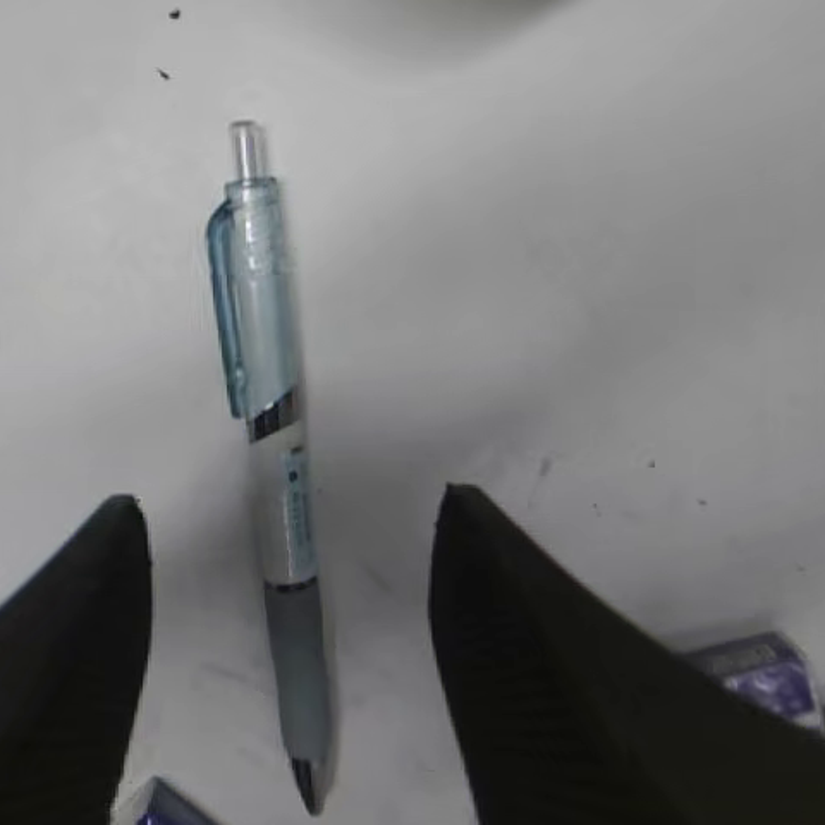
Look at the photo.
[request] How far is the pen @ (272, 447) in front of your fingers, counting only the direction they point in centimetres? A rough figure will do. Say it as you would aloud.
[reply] four centimetres
